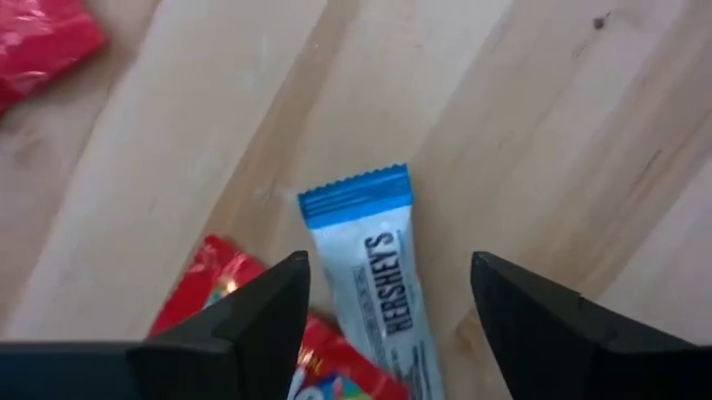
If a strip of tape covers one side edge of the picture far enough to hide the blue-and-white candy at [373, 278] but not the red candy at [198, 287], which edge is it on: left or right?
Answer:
Right
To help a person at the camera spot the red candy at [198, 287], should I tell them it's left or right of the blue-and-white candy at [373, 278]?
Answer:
Left
